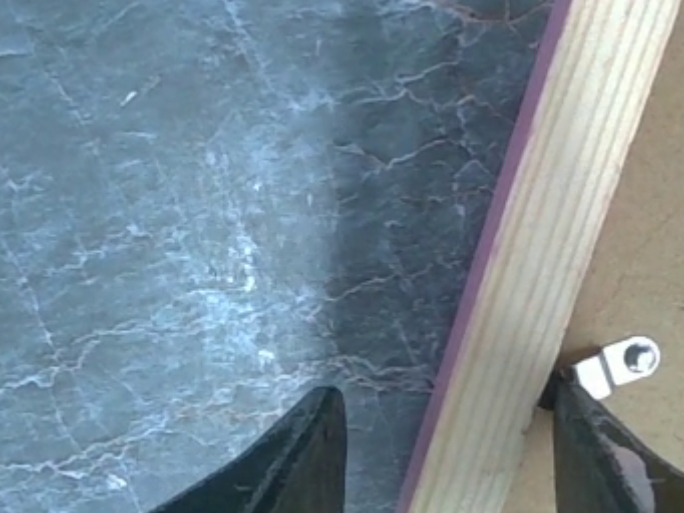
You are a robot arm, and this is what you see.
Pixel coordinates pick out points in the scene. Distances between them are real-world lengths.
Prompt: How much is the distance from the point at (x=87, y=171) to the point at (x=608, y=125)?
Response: It's about 88 millimetres.

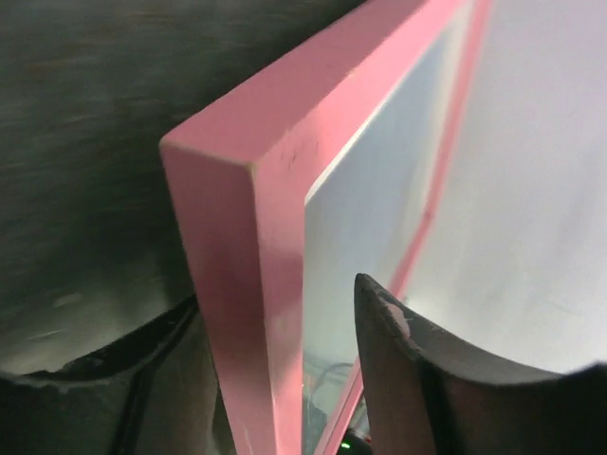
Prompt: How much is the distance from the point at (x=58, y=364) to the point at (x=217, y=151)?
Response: It's about 85 millimetres.

